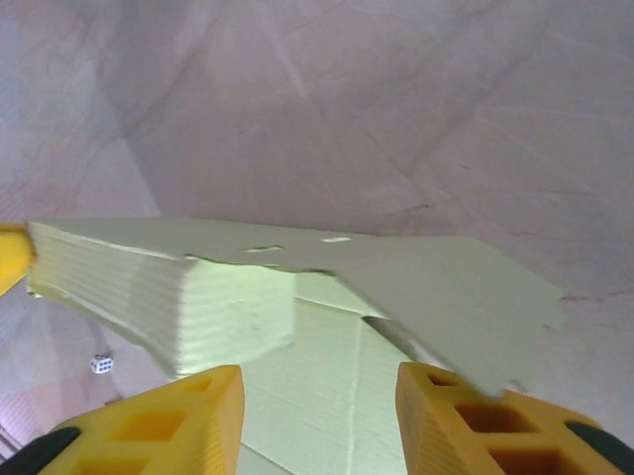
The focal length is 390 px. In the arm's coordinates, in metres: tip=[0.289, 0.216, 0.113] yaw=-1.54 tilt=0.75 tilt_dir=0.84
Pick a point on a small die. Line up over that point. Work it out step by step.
Small die: pixel (102, 363)
Spot straight below the gripper: (442, 320)
Gap right in the picture ~ -0.299 m
Gap up in the picture ~ -0.066 m
Picture right, in the arm's axes = (cos(yaw), sin(yaw)) = (cos(-1.54), sin(-1.54)) = (0.031, -1.000)
Picture up, in the arm's axes = (-sin(yaw), cos(yaw)) = (1.000, 0.031)
Move = gap right * picture right + gap up * picture up = -0.299 * (0.031, -1.000) + (-0.066) * (1.000, 0.031) = (-0.075, 0.297) m
Target = tip + move = (0.289, 0.216) + (-0.075, 0.297) = (0.214, 0.513) m
Length of the move = sqrt((-0.075)**2 + 0.297**2) = 0.306 m
Already lined up (within 0.02 m)? 0.306 >= 0.02, so no
